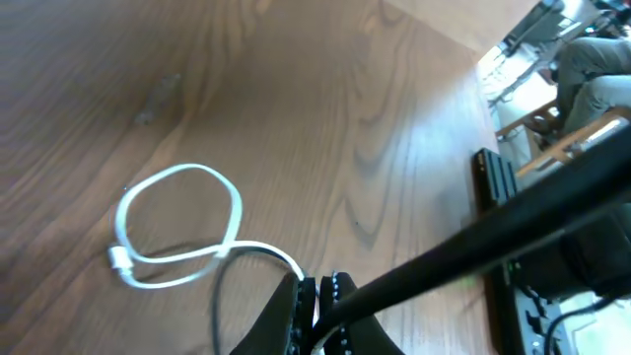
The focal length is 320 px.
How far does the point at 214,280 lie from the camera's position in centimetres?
26.4

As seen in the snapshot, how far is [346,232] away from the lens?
0.341m

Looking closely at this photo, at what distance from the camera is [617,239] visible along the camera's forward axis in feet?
0.921

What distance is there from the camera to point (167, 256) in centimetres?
25.9

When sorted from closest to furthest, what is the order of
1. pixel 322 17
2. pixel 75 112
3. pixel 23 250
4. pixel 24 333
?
1. pixel 24 333
2. pixel 23 250
3. pixel 75 112
4. pixel 322 17

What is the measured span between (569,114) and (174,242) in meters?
1.983

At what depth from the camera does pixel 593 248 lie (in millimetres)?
301

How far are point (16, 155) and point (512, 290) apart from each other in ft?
1.615

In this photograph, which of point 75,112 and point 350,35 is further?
point 350,35

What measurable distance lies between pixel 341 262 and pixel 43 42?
36.7 centimetres

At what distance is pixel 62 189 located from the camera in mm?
254

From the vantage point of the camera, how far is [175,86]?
1.150ft

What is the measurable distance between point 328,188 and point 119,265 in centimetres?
21.0

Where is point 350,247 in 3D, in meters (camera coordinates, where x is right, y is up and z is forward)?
(0.034, -0.072, 0.334)

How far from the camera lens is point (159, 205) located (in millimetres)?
277

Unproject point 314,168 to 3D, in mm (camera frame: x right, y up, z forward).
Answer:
(-5, 11, 369)

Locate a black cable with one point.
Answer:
[463, 250]

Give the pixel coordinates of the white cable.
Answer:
(119, 258)

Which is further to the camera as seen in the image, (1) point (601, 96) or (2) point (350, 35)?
(1) point (601, 96)
